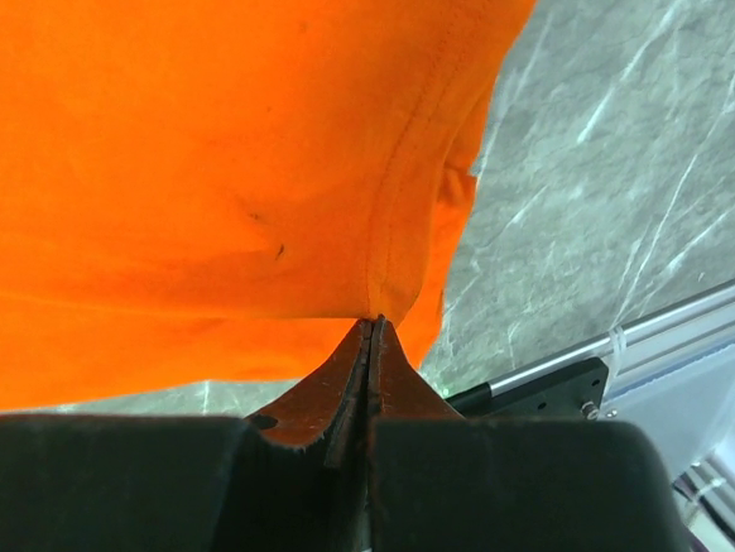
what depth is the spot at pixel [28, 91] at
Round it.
Approx. 14cm.
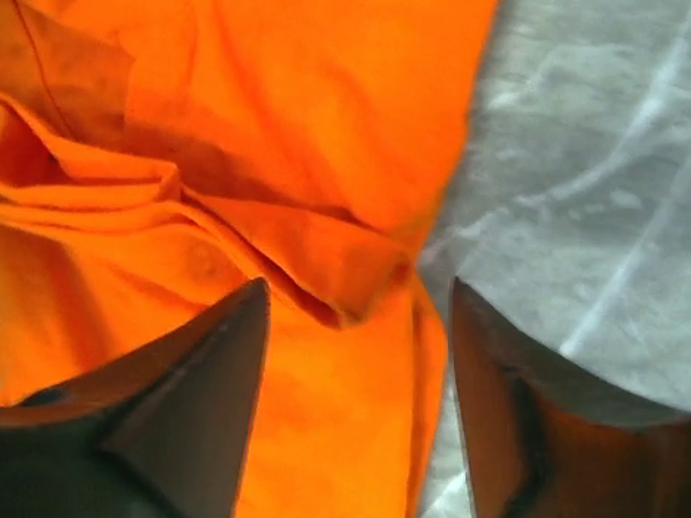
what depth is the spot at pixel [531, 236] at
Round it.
Approx. 19cm.
